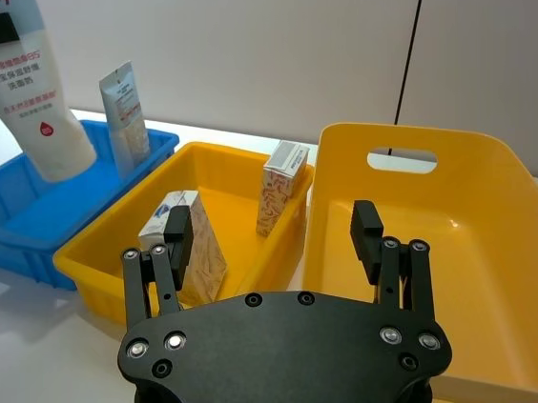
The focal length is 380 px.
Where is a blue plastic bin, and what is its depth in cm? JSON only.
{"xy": [12, 217], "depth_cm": 48.0}
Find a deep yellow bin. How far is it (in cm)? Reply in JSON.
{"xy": [489, 224], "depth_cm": 40.9}
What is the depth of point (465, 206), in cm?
45.5
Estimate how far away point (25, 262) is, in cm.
38.0
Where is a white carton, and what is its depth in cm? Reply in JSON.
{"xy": [284, 167], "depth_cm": 38.9}
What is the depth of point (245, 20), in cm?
57.7
